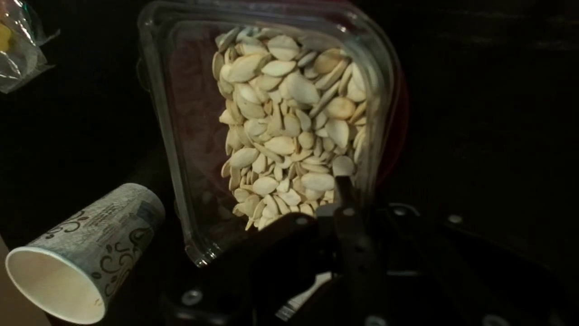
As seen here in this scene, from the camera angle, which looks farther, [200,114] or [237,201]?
[237,201]

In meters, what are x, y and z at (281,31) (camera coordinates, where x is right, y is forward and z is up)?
(-0.005, 0.161, 0.064)

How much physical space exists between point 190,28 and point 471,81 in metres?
0.18

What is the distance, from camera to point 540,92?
22.2 cm

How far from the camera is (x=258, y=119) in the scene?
0.19m

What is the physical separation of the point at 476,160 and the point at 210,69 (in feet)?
0.68

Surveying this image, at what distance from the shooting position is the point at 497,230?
0.28 m

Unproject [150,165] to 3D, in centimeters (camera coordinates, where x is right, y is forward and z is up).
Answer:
(-14.1, 33.3, -0.2)

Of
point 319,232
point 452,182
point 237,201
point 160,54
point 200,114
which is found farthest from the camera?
point 452,182

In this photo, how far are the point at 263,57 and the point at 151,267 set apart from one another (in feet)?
1.15

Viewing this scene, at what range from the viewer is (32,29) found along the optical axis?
0.28m

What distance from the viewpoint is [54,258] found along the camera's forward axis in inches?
11.91

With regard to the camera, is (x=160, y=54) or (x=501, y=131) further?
(x=501, y=131)

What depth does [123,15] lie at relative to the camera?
0.26m

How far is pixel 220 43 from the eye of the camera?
17.0cm

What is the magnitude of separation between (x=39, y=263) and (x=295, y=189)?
25.4cm

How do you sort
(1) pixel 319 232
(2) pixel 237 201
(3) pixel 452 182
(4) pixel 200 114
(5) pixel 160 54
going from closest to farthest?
(1) pixel 319 232 → (5) pixel 160 54 → (4) pixel 200 114 → (2) pixel 237 201 → (3) pixel 452 182

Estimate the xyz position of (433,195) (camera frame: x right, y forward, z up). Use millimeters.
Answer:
(118, 278, -26)

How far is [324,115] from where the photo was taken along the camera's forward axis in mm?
174

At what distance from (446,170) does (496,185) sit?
4.0 cm

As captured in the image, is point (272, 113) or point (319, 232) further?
point (272, 113)

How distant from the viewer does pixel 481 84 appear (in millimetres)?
227

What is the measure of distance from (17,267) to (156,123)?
6.49 inches
